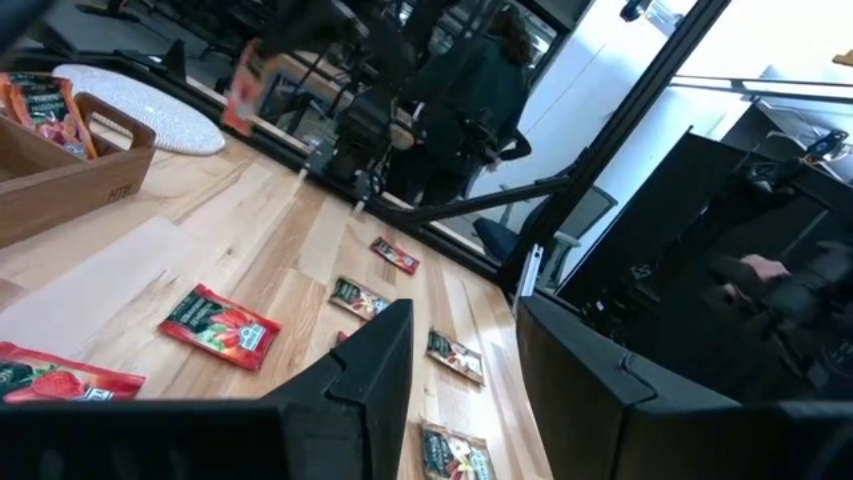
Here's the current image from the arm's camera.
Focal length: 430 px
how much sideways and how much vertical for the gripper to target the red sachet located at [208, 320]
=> 18 centimeters to the left and 11 centimeters down
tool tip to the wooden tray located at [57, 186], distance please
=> 34 centimeters
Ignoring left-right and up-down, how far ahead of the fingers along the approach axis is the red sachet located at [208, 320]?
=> 19 centimeters
